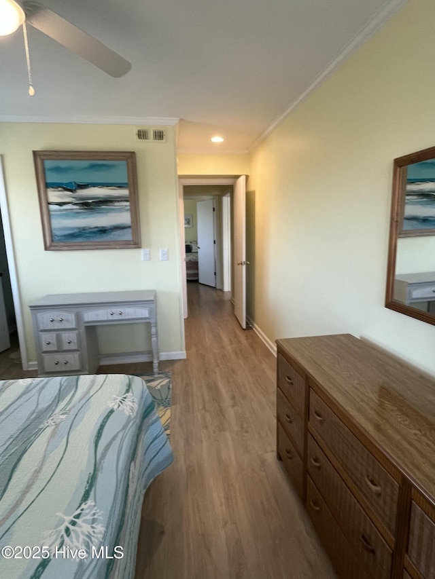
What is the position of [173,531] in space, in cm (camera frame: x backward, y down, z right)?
(-151, 116, -21)

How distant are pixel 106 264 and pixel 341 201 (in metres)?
2.28

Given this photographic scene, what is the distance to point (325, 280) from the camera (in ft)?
7.38

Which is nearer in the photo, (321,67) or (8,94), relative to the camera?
(321,67)

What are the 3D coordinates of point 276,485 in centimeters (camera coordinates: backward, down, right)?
(-176, 110, 33)

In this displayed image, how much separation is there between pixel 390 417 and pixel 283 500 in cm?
95

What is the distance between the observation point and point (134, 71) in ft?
6.65

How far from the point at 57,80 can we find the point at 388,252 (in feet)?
7.83

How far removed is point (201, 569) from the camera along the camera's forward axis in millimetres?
1339

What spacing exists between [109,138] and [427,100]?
264cm

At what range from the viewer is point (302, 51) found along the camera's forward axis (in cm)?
185

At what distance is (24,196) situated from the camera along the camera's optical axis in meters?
2.99

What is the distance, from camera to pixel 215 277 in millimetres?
7410

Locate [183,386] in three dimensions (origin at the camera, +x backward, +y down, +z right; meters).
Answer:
(-2.88, 0.89, -0.31)

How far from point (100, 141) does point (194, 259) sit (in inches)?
219

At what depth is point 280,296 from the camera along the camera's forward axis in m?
3.26

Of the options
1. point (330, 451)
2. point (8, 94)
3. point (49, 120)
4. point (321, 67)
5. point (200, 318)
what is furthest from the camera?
point (200, 318)

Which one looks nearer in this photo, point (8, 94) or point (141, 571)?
point (141, 571)

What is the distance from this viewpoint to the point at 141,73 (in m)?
2.05

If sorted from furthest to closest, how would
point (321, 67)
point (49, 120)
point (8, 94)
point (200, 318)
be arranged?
point (200, 318) > point (49, 120) > point (8, 94) > point (321, 67)

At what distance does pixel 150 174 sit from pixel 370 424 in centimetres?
287

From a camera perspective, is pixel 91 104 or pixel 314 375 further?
pixel 91 104

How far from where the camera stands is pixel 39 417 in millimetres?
1276
